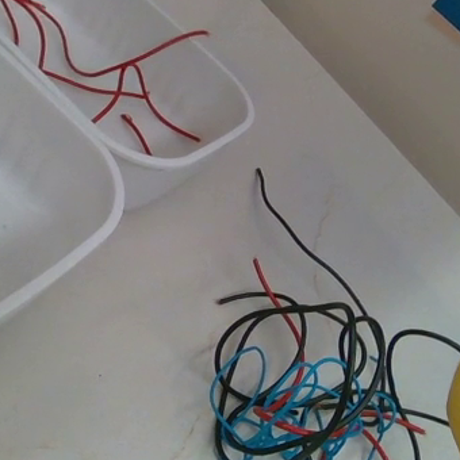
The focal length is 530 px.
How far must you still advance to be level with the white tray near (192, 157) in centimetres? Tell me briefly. 23.0 centimetres.
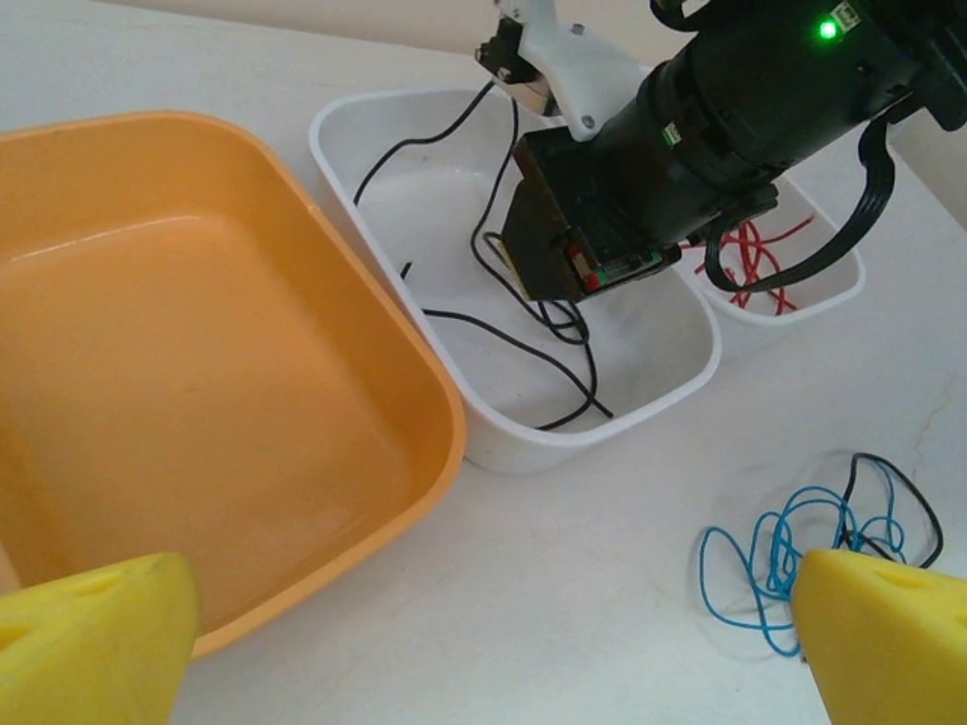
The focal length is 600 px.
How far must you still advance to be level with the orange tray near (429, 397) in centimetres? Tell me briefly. 15.8 centimetres.
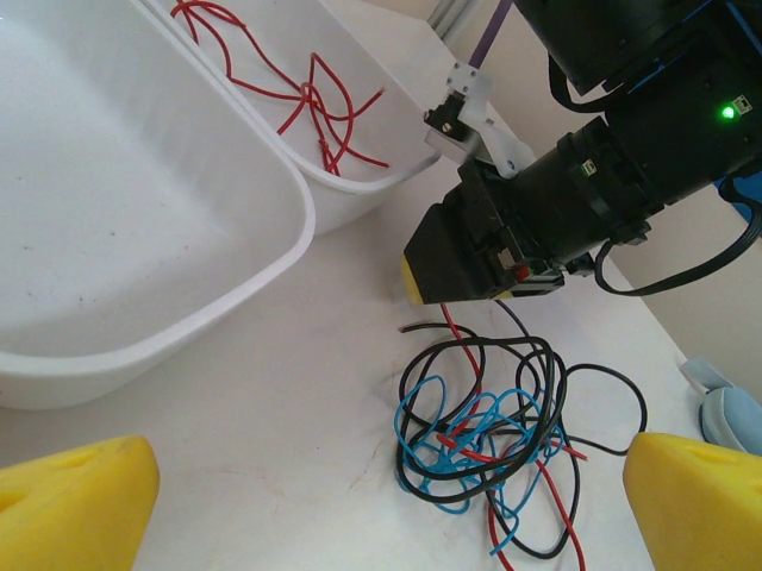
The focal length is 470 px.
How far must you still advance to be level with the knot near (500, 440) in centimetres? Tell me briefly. 16.0 centimetres.
